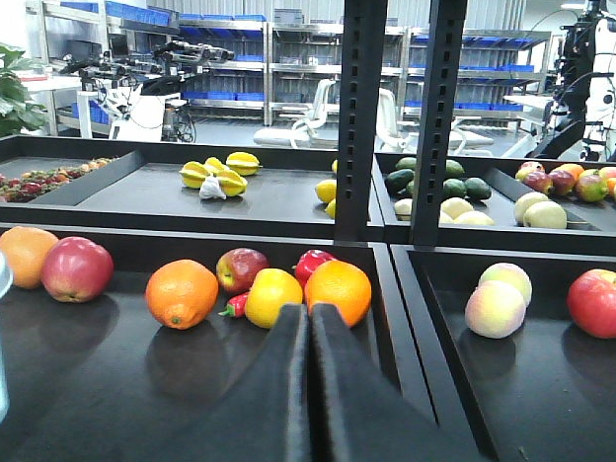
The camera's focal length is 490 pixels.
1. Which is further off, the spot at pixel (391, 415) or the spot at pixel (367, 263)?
the spot at pixel (367, 263)
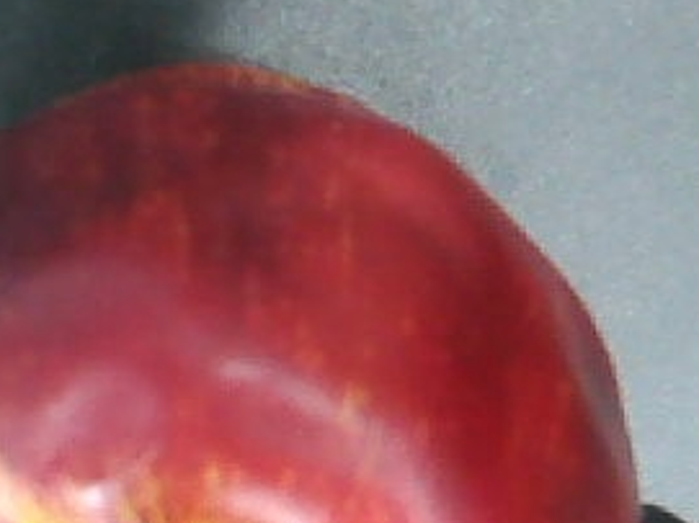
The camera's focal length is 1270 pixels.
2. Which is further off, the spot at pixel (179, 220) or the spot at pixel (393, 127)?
the spot at pixel (393, 127)
